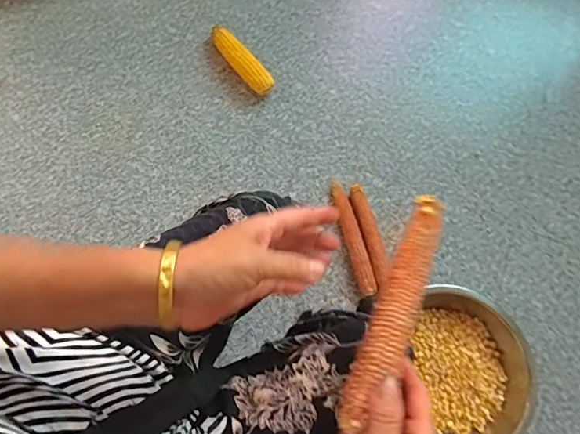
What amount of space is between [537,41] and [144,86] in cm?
92.4

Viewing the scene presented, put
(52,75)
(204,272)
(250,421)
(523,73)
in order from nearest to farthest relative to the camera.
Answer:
1. (204,272)
2. (250,421)
3. (52,75)
4. (523,73)

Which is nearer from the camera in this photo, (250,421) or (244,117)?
(250,421)

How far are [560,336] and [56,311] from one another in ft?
3.069

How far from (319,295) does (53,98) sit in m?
0.708

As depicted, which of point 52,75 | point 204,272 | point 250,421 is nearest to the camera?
point 204,272

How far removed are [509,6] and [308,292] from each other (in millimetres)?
856

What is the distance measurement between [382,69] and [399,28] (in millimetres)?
123

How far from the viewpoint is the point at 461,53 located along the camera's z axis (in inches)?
41.33

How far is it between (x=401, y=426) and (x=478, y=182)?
0.768 metres

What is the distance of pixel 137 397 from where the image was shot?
0.381 m

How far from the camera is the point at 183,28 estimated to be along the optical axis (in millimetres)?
1000

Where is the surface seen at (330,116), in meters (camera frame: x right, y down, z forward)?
(0.087, -0.222, 0.981)

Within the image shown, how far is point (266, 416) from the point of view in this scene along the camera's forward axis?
422mm

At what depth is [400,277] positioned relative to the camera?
0.385 meters

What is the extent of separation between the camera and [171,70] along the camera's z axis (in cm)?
97.2

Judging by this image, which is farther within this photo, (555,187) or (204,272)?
(555,187)

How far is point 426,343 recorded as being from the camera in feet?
2.836

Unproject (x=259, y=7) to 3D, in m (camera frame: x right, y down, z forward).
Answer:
(-0.075, -0.500, 1.036)

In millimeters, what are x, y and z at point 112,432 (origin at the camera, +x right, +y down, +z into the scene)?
(-137, 166, 341)

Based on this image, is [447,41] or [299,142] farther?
[447,41]

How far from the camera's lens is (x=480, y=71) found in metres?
1.040

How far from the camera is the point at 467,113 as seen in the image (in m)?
1.011
